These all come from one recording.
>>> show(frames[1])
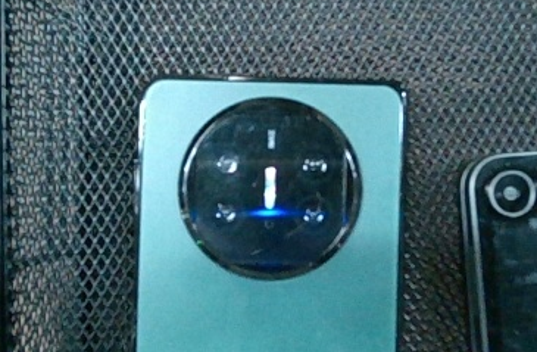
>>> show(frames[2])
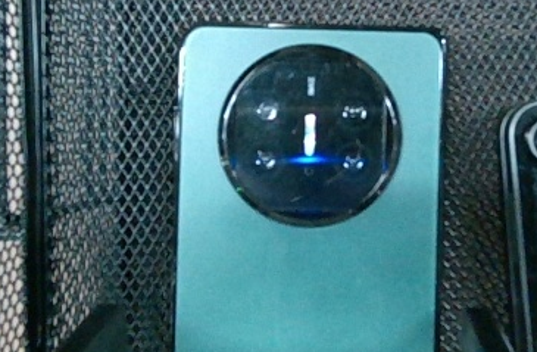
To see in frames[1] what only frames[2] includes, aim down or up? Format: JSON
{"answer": "down"}
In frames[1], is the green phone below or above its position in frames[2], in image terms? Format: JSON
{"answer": "below"}
